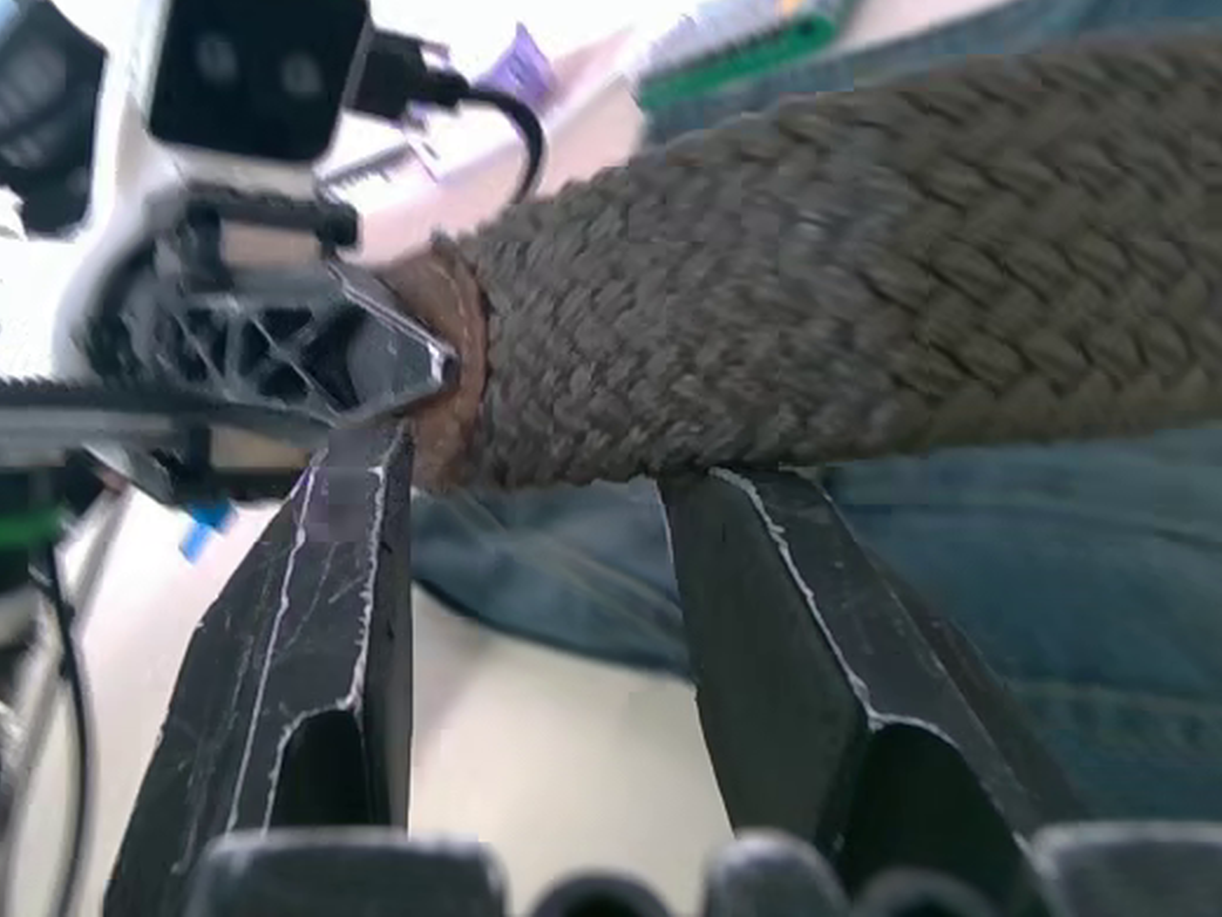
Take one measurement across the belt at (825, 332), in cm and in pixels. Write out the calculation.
Actual size ≈ 3.3 cm
Edge pixels: (798, 100), (840, 461)
Size in the image = √((840 − 798)² + (461 − 100)²) = 363 px
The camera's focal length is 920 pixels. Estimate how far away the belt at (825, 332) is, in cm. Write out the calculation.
Depth = focal length × actual size ÷ size in the image = 920 × 3.3 ÷ 363 = 8.4 cm
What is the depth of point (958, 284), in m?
0.076
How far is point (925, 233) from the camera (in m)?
0.076
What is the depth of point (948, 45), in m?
0.440
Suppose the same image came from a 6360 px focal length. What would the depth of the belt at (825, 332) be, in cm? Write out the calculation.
Depth = focal length × actual size ÷ size in the image = 6360 × 3.3 ÷ 363 = 57.8 cm
